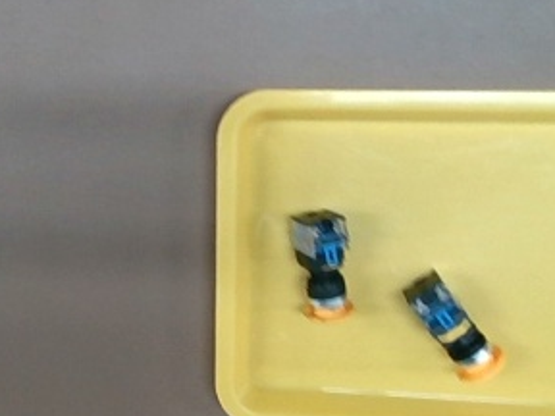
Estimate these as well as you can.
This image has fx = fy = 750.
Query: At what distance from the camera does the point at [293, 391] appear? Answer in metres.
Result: 0.606
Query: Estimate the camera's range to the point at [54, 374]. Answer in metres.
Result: 0.610
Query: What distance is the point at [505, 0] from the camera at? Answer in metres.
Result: 0.540
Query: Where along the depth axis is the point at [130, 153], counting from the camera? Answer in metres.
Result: 0.569
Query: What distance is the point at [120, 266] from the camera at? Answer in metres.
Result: 0.589
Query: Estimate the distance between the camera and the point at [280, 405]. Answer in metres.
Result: 0.594
